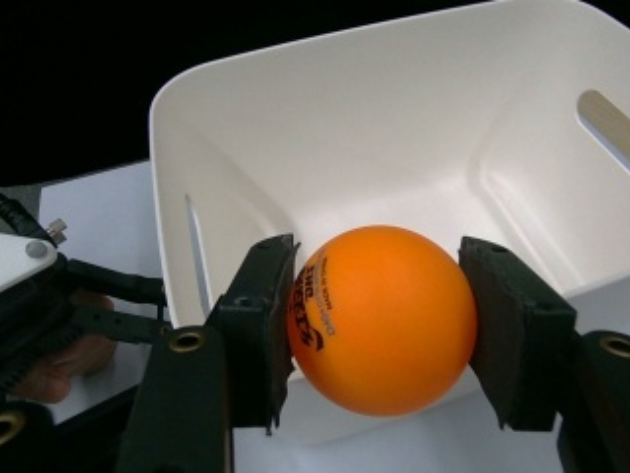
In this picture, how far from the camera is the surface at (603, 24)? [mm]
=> 239 mm.
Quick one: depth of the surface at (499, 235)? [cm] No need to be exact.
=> 33 cm.
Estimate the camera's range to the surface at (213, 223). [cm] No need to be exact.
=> 26 cm.
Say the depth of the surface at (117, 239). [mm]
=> 358 mm.
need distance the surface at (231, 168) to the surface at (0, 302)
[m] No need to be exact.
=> 0.14 m.
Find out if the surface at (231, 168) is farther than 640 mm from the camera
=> No.
